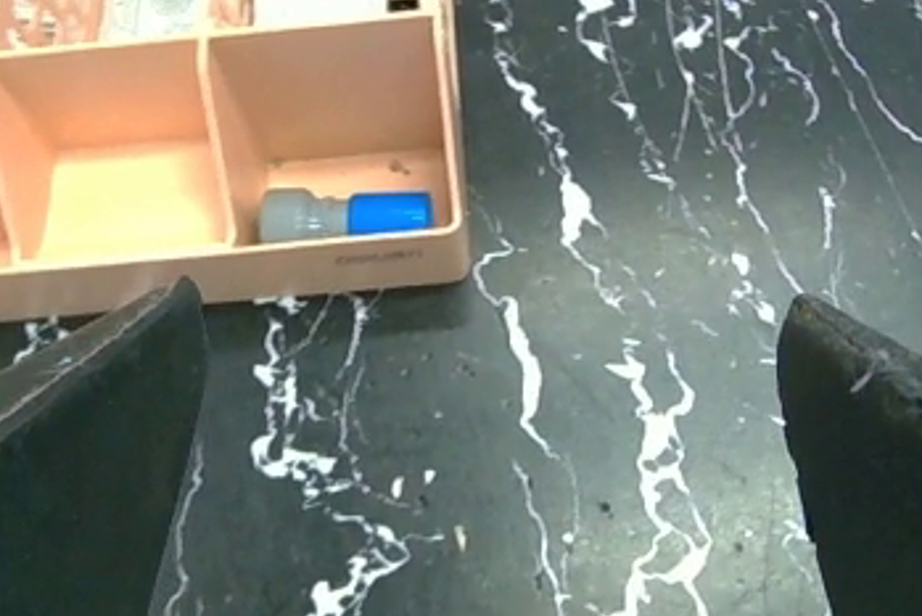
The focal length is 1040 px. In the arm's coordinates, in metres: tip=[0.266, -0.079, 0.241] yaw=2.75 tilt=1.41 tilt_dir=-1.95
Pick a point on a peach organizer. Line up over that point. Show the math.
Peach organizer: pixel (56, 173)
Going straight down, the gripper lands at: (523, 588)
Gap right in the image ≈ -0.183 m
Gap up in the image ≈ 0.150 m
Image right, in the arm's axes = (cos(yaw), sin(yaw)) = (cos(2.75), sin(2.75)) = (-0.924, 0.382)
Image up, in the arm's axes = (-sin(yaw), cos(yaw)) = (-0.382, -0.924)
Move = gap right × image right + gap up × image up = -0.183 × (-0.924, 0.382) + 0.150 × (-0.382, -0.924) = (0.112, -0.209) m
Target = tip + move = (0.266, -0.079) + (0.112, -0.209) = (0.378, -0.288) m
Distance to move = √(0.112² + (-0.209)²) = 0.237 m
Already lined up (within 0.02 m)? 0.237 ≥ 0.02, so no
